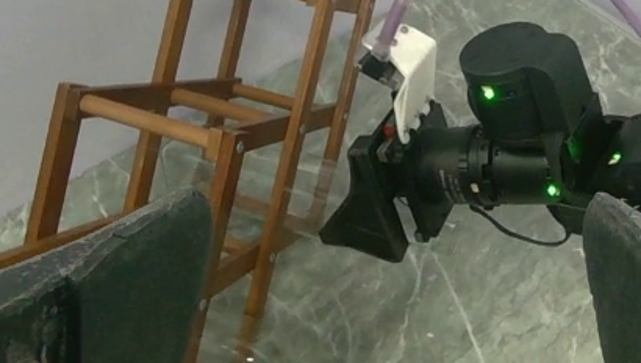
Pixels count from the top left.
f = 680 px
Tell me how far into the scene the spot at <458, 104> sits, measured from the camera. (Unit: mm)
735 mm
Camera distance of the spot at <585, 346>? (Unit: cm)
56.4 cm
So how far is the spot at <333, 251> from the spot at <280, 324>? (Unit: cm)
8.3 cm
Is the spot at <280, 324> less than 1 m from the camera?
Yes
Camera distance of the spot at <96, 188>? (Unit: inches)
28.2 in
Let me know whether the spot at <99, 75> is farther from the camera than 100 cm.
No
